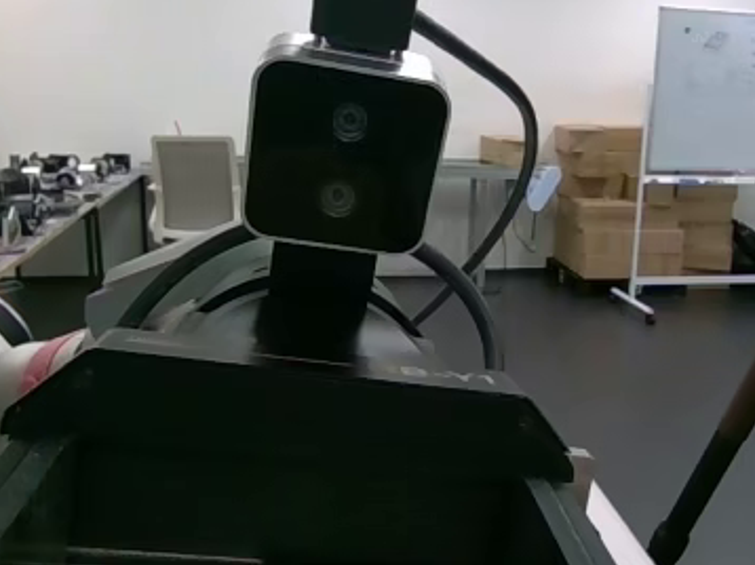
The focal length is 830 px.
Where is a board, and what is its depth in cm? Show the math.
Location: (715, 91)
Edge pixels: (739, 174), (750, 14)
Size in pixels = √((750 − 739)² + (174 − 14)²) = 160 px
True size ≈ 92.1 cm
Depth = focal length × true size / size in pixels = 830 × 92.1 / 160 = 477.8 cm
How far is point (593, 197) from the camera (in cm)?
538.2
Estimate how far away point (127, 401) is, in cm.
16.2
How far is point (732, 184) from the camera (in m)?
5.177
